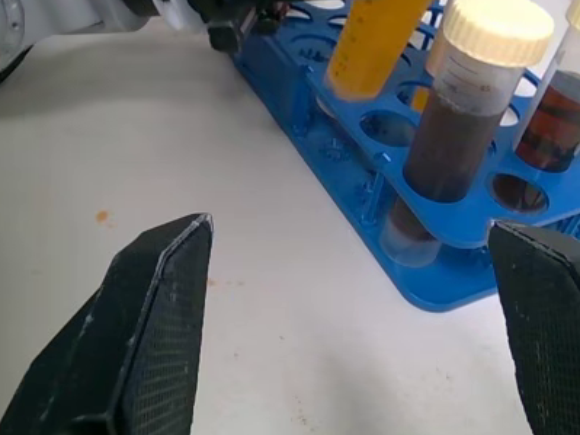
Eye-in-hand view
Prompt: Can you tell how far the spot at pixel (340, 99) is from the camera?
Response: 0.261m

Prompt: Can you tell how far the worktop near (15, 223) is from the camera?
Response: 0.233m

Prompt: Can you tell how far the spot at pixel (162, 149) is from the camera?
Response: 0.281m

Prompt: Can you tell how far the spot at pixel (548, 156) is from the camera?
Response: 0.245m

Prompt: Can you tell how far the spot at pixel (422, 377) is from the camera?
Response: 0.211m

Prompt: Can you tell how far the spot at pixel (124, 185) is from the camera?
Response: 0.259m

